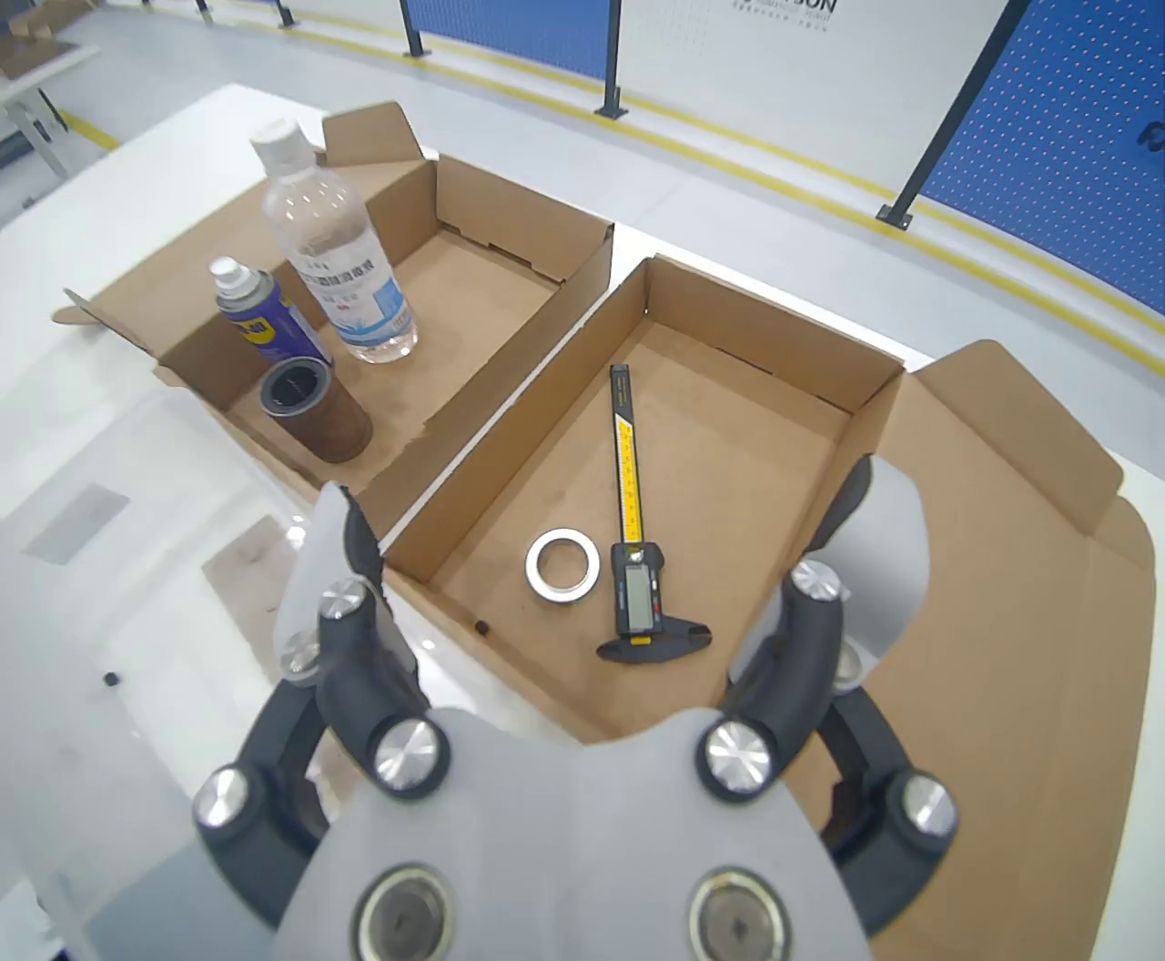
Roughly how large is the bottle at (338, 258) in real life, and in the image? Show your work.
Real size ≈ 18.0 cm
Endpoints: (271, 124), (390, 361)
Size in pixels = √((390 − 271)² + (361 − 124)²) = 265 px
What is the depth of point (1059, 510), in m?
0.302
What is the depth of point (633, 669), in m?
0.276
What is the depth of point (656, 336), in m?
0.401
